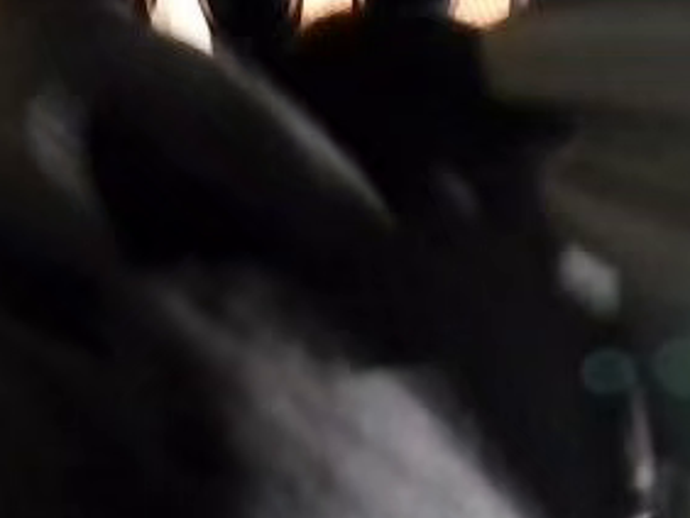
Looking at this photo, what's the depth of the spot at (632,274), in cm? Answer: approx. 7.4cm
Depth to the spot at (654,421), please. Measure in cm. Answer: approx. 8.3cm
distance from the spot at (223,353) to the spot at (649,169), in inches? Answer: approx. 1.6in
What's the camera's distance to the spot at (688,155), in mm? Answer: approx. 67mm
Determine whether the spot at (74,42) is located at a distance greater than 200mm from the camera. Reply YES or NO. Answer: NO
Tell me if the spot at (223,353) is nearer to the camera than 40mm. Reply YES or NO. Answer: NO
